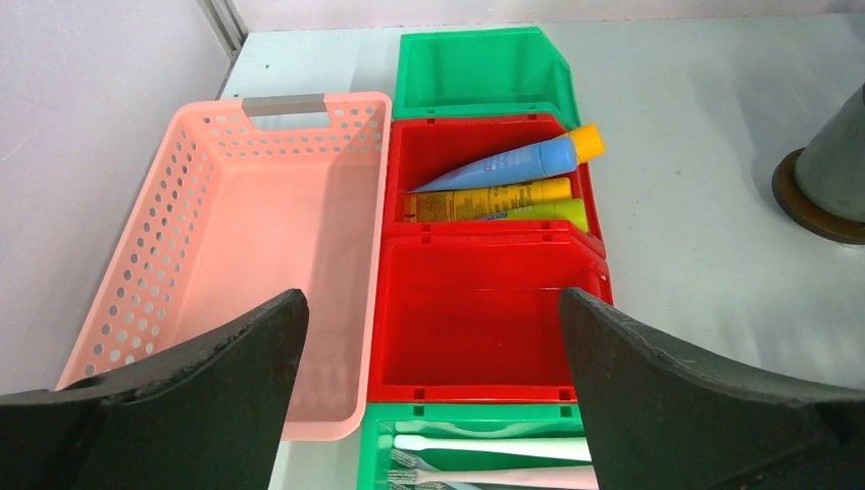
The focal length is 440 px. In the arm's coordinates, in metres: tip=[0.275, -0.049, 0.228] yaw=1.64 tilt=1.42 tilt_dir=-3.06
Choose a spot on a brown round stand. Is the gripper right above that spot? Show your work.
Brown round stand: pixel (836, 229)
Going straight down, the gripper lands at: (452, 395)
Error right in the picture ≈ 0.318 m
Error up in the picture ≈ 0.138 m
Picture right, in the arm's axes = (cos(yaw), sin(yaw)) = (cos(1.64), sin(1.64)) = (-0.069, 0.998)
Picture up, in the arm's axes = (-sin(yaw), cos(yaw)) = (-0.998, -0.069)
Move = error right × picture right + error up × picture up = 0.318 × (-0.069, 0.998) + 0.138 × (-0.998, -0.069) = (-0.160, 0.308) m
Target = tip + move = (0.275, -0.049) + (-0.160, 0.308) = (0.115, 0.259) m
Distance to move = √((-0.160)² + 0.308²) = 0.347 m
Lined up (within 0.02 m)? 0.347 ≥ 0.02, so no
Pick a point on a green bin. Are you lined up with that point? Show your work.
Green bin: pixel (472, 74)
Going straight down, the gripper lands at: (452, 395)
Error right in the picture ≈ 0.027 m
Error up in the picture ≈ 0.347 m
Picture right, in the arm's axes = (cos(yaw), sin(yaw)) = (cos(1.64), sin(1.64)) = (-0.069, 0.998)
Picture up, in the arm's axes = (-sin(yaw), cos(yaw)) = (-0.998, -0.069)
Move = error right × picture right + error up × picture up = 0.027 × (-0.069, 0.998) + 0.347 × (-0.998, -0.069) = (-0.348, 0.003) m
Target = tip + move = (0.275, -0.049) + (-0.348, 0.003) = (-0.073, -0.046) m
Distance to move = √((-0.348)² + 0.003²) = 0.348 m
Lined up (within 0.02 m)? 0.348 ≥ 0.02, so no
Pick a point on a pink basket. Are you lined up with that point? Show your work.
Pink basket: pixel (253, 224)
Going straight down, the gripper lands at: (452, 395)
Error right in the picture ≈ -0.200 m
Error up in the picture ≈ 0.186 m
Picture right, in the arm's axes = (cos(yaw), sin(yaw)) = (cos(1.64), sin(1.64)) = (-0.069, 0.998)
Picture up, in the arm's axes = (-sin(yaw), cos(yaw)) = (-0.998, -0.069)
Move = error right × picture right + error up × picture up = -0.200 × (-0.069, 0.998) + 0.186 × (-0.998, -0.069) = (-0.172, -0.212) m
Target = tip + move = (0.275, -0.049) + (-0.172, -0.212) = (0.103, -0.261) m
Distance to move = √((-0.172)² + (-0.212)²) = 0.273 m
Lined up (within 0.02 m)? 0.273 ≥ 0.02, so no
